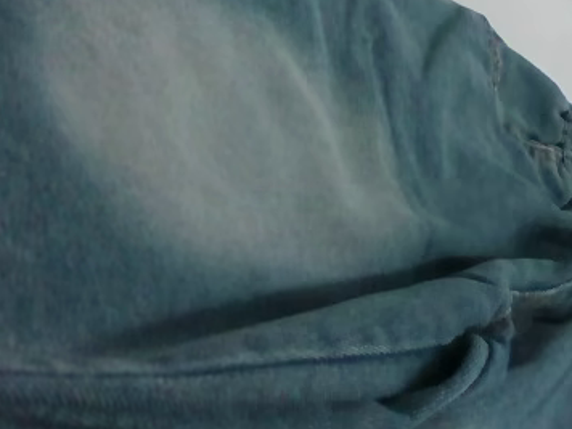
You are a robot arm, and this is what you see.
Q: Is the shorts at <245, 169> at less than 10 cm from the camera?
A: No.
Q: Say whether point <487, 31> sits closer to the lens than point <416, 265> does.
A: No.
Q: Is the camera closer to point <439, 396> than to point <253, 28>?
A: Yes.
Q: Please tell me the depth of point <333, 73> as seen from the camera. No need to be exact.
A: 36 cm.
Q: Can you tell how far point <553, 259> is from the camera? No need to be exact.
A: 45 cm.
